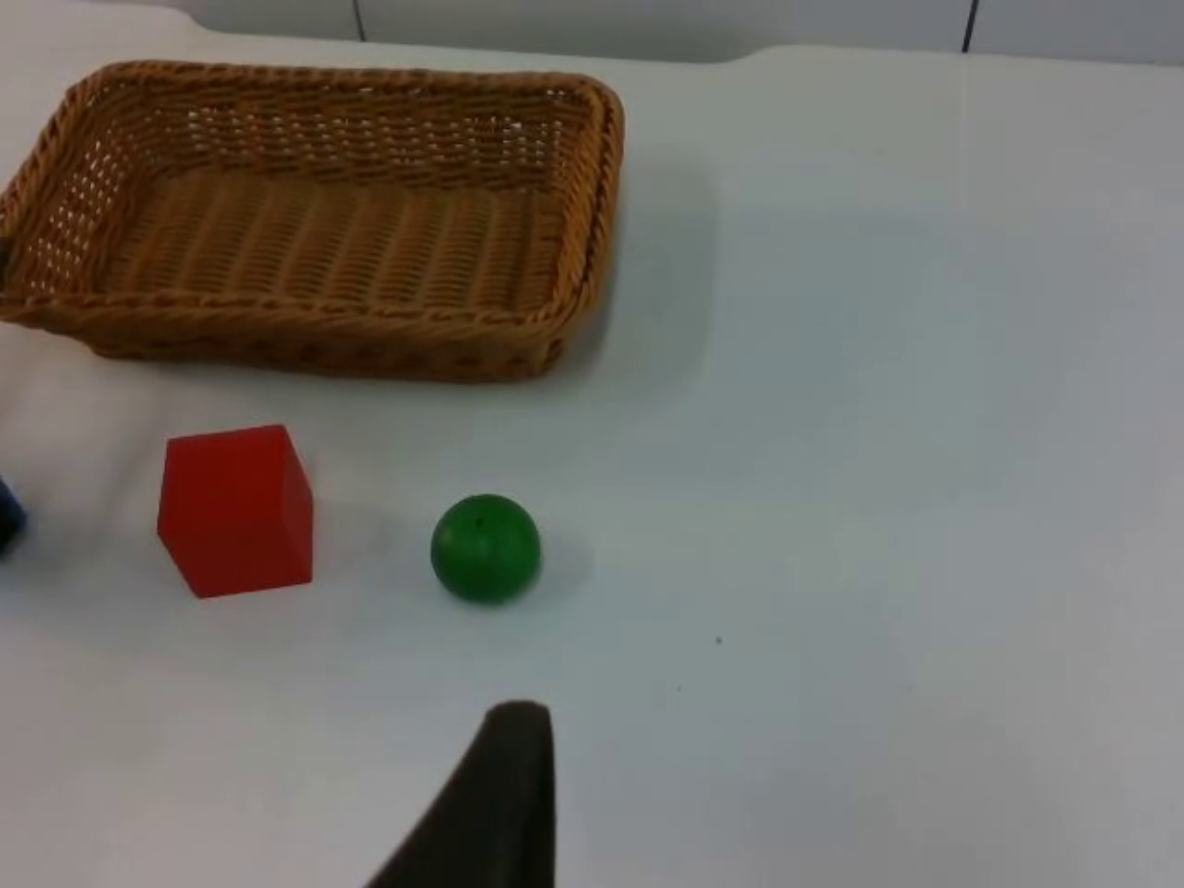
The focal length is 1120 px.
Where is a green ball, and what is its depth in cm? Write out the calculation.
Location: (487, 550)
Endpoints: (431, 549), (541, 549)
Apparent span = 541 − 431 = 110 px
True span ≈ 4.3 cm
Distance = focal length × true span / apparent span = 1120 × 4.3 / 110 = 43.8 cm
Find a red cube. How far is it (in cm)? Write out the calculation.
Location: (235, 498)
Endpoints: (224, 433), (245, 591)
Apparent span = √((245 − 224)² + (591 − 433)²) = 159 px
True span ≈ 6.6 cm
Distance = focal length × true span / apparent span = 1120 × 6.6 / 159 = 46.5 cm
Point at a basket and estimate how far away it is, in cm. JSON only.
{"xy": [356, 222], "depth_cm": 60.4}
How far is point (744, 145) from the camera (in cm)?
65.4
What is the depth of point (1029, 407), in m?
0.511
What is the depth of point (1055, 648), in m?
0.433
